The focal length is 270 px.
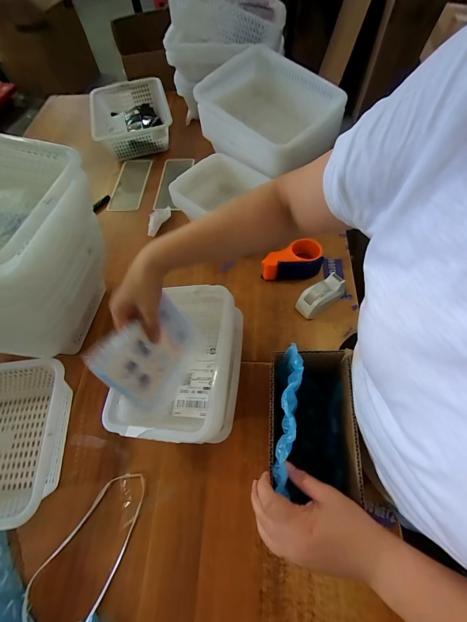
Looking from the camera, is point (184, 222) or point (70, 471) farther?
point (184, 222)

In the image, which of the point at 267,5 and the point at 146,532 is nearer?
the point at 146,532

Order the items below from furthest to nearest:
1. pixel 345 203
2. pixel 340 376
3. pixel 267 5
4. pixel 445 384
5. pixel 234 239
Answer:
pixel 267 5, pixel 340 376, pixel 234 239, pixel 345 203, pixel 445 384

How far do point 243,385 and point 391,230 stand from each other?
0.42 meters

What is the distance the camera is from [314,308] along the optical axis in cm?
60.5

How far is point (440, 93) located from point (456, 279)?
124mm

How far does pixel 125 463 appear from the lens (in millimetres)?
514

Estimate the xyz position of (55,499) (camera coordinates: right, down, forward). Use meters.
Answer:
(-0.330, 0.348, 0.501)

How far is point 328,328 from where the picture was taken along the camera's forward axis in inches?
24.36

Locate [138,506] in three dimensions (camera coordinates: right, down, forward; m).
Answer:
(-0.170, 0.350, 0.484)

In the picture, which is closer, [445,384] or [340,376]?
[445,384]

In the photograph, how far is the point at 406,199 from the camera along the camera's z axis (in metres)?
0.21

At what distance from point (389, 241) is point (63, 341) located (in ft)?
1.83

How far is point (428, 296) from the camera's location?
19.2 centimetres

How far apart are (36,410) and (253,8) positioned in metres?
1.14

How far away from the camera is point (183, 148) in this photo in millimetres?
1022

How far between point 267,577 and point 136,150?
46.47 inches

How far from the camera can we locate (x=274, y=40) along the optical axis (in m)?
0.76

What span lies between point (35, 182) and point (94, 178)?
455 millimetres

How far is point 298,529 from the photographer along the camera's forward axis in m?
0.27

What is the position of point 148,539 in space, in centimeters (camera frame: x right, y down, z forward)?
(-14.4, 38.8, 45.9)

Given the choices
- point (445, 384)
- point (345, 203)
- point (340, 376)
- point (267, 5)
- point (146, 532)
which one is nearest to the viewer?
point (445, 384)

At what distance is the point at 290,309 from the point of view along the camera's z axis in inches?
25.74
